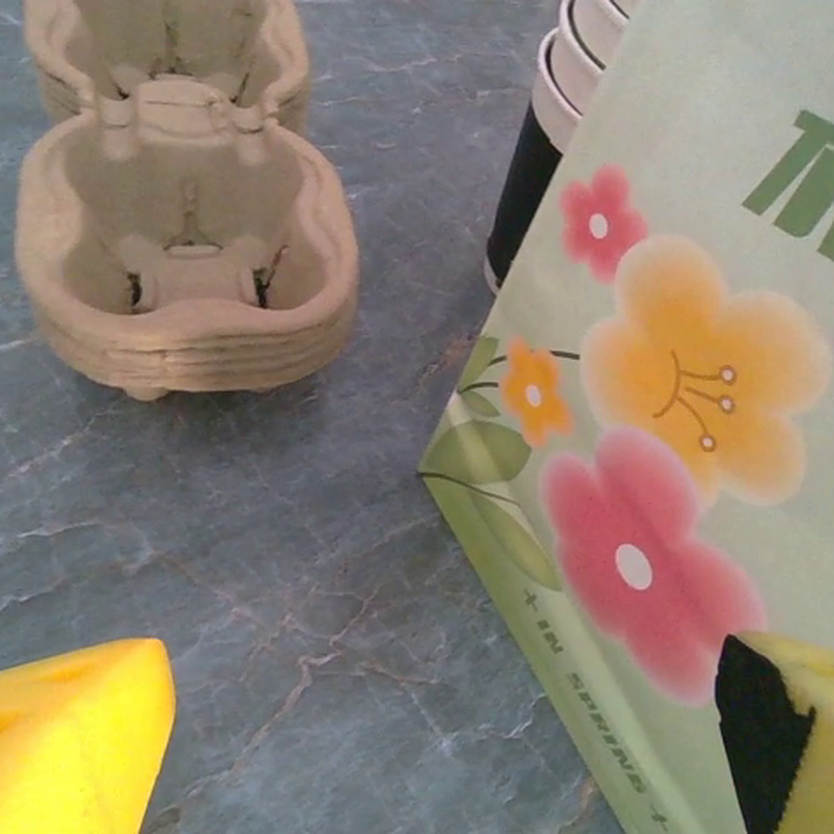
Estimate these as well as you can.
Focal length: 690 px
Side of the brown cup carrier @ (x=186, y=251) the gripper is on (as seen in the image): right
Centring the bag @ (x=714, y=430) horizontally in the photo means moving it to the left.
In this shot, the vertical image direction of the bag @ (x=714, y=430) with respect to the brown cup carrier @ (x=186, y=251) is down.
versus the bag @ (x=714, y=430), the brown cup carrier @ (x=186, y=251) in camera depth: farther
